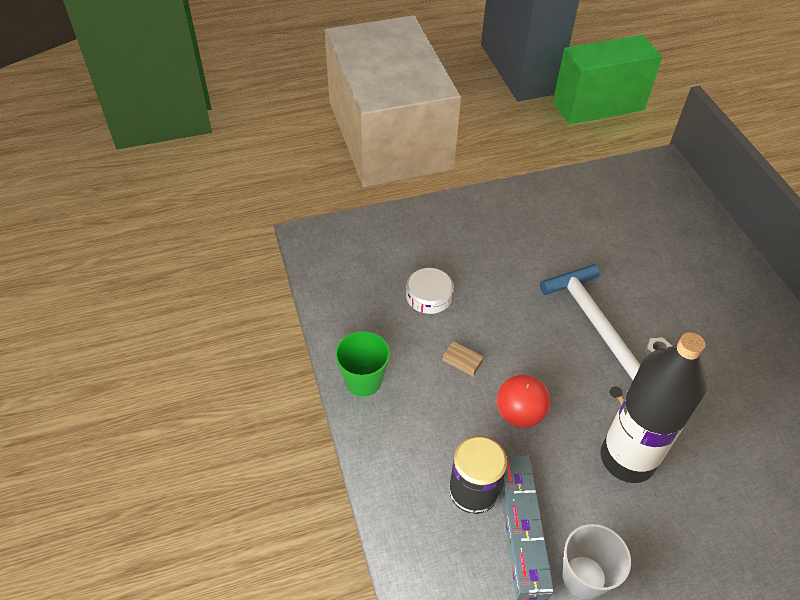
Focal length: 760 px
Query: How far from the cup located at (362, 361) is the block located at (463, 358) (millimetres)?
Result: 169
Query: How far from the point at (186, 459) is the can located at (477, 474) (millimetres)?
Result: 1032
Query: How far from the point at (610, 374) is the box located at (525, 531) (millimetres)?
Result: 341
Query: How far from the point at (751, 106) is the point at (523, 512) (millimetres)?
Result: 2235
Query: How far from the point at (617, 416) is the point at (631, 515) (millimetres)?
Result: 154
